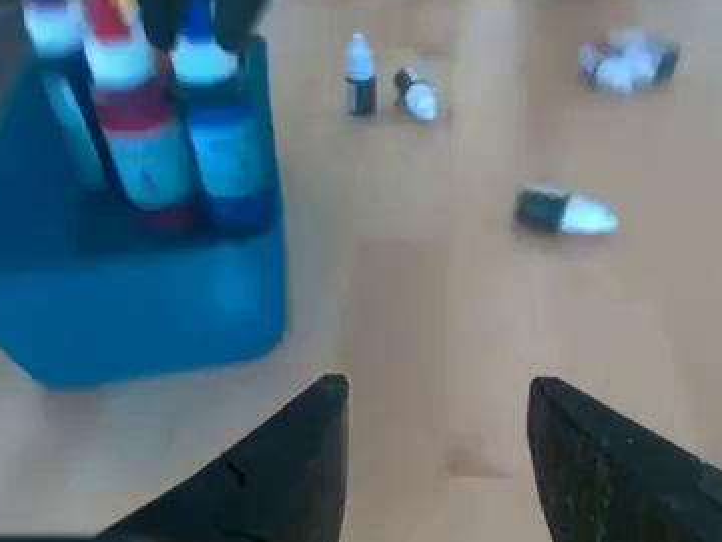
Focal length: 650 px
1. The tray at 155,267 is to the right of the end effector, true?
Nope.
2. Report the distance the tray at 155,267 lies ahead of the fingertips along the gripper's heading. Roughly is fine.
~11 centimetres.
